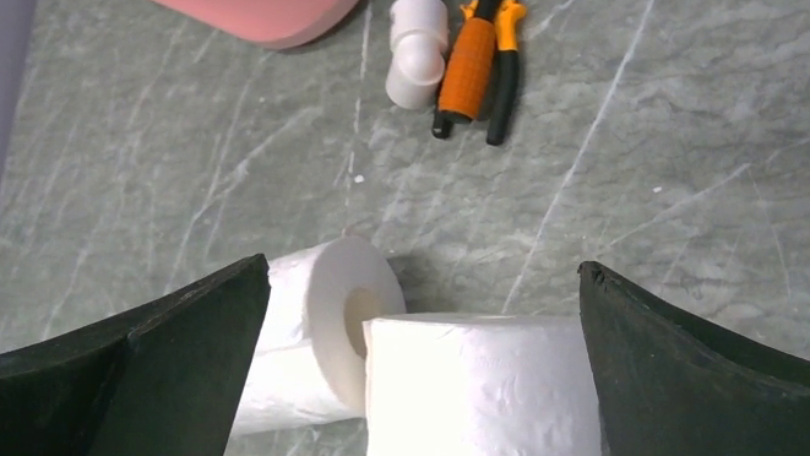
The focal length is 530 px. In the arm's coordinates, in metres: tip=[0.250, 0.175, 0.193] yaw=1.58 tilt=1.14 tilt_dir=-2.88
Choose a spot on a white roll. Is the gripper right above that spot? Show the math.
White roll: pixel (333, 281)
Going straight down, the gripper lands at: (581, 293)
Offset right in the image: about -0.115 m
Offset up in the image: about 0.006 m
Image right, in the arm's axes = (cos(yaw), sin(yaw)) = (cos(1.58), sin(1.58)) = (-0.009, 1.000)
Image up, in the arm's axes = (-sin(yaw), cos(yaw)) = (-1.000, -0.009)
Move = offset right * image right + offset up * image up = -0.115 * (-0.009, 1.000) + 0.006 * (-1.000, -0.009) = (-0.005, -0.115) m
New position = tip + move = (0.250, 0.175) + (-0.005, -0.115) = (0.245, 0.060) m
Length of the move = sqrt((-0.005)^2 + (-0.115)^2) = 0.115 m
Lined up (within 0.02 m)? 0.115 >= 0.02, so no
